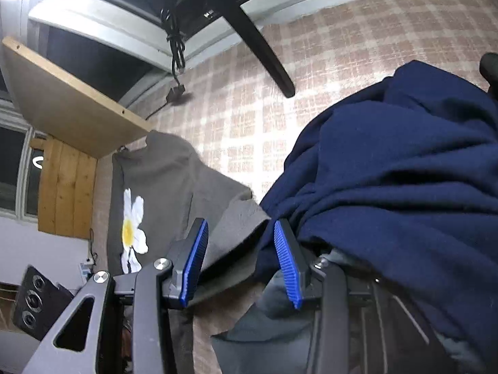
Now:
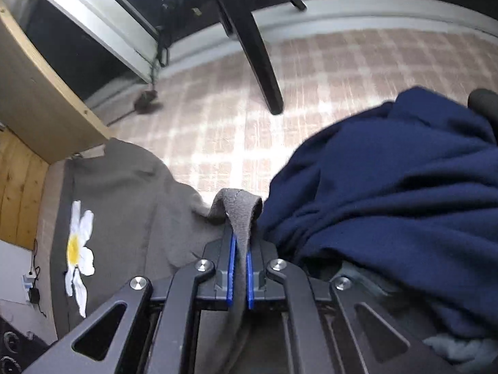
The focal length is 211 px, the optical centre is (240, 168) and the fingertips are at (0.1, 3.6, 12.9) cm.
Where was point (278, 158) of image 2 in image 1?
[292, 139]
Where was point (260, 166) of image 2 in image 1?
[277, 147]
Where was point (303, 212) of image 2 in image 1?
[304, 188]
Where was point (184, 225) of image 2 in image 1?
[215, 204]
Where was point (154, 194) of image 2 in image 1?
[193, 177]
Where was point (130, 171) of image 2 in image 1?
[172, 158]
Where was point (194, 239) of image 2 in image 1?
[225, 213]
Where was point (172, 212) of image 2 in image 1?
[203, 193]
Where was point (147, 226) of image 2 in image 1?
[188, 205]
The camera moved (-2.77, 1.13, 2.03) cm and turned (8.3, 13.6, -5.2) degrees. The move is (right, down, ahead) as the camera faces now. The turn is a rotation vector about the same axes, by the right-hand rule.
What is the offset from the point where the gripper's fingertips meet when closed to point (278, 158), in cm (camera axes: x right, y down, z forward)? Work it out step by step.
Same point in image 1: (292, 139)
Lens distortion: small
Without the rotation = (292, 139) rotated by (-8.3, -13.6, 5.2) degrees = (242, 173)
Shift in x = 242 - 278 = -36 px
Pixels from centre = 242 - 240 = 2 px
Depth = (focal length * move right - pixels from centre * move ahead) / shift = (211 * (-2.77) - 2 * 2.03) / (-36) = (-584.47 - 4.06) / (-36) = -588.53 / (-36) = 16.3 cm
Right of the camera = (x - centre x) * depth / focal length = (278 - 240) * 16.3 / 211 = 2.9 cm
Down from the camera = (y - centre y) * depth / focal length = (158 - 168) * 16.3 / 211 = -0.8 cm
From the fingertips = (right, down, depth) - fingertips = (2.9, -0.8, 16.3) - (0.1, 3.6, 12.9) = (2.8, -4.4, 3.4) cm
Would the fingertips close on that exact spot? no
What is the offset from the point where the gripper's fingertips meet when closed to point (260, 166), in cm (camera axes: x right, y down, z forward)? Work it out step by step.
Same point in image 1: (277, 147)
Lens distortion: small
Without the rotation = (277, 147) rotated by (-8.3, -13.6, 5.2) degrees = (227, 179)
Shift in x = 227 - 260 = -33 px
Pixels from centre = 227 - 240 = -13 px
Depth = (focal length * move right - pixels from centre * move ahead) / shift = (211 * (-2.77) - (-13) * 2.03) / (-33) = (-584.47 - (-26.39)) / (-33) = -558.08 / (-33) = 16.9 cm
Right of the camera = (x - centre x) * depth / focal length = (260 - 240) * 16.9 / 211 = 1.6 cm
Down from the camera = (y - centre y) * depth / focal length = (166 - 168) * 16.9 / 211 = -0.2 cm
From the fingertips = (right, down, depth) - fingertips = (1.6, -0.2, 16.9) - (0.1, 3.6, 12.9) = (1.5, -3.8, 4.0) cm
Would the fingertips close on that exact spot? no
